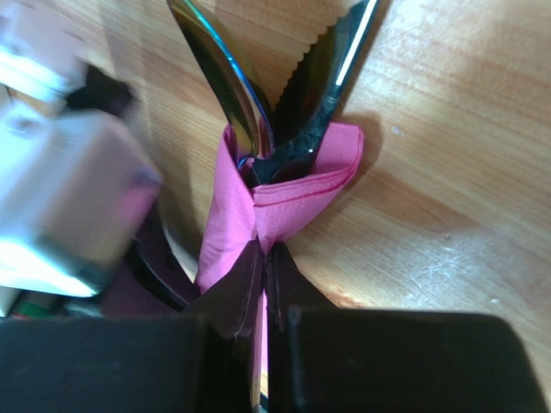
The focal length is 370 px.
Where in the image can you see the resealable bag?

I can't spot any resealable bag.

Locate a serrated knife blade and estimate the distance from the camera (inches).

column 331, row 62, 3 in

